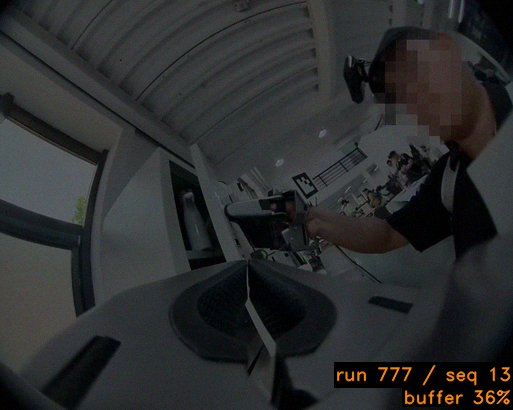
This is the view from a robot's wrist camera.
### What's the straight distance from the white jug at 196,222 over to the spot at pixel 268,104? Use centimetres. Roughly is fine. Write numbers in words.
One hundred sixty-five centimetres

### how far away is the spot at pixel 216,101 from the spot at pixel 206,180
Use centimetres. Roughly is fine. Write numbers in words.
One hundred thirty-five centimetres

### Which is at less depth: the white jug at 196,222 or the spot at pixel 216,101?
The white jug at 196,222

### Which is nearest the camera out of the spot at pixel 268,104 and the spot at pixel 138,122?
The spot at pixel 138,122

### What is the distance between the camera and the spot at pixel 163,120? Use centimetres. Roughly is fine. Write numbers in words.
Ninety-nine centimetres

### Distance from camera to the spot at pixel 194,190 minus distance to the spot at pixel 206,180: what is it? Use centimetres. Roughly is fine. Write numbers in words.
Twenty centimetres

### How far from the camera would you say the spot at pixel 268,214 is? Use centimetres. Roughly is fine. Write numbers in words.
Twenty-two centimetres

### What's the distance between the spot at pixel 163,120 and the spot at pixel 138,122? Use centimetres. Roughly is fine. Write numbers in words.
Thirty-one centimetres

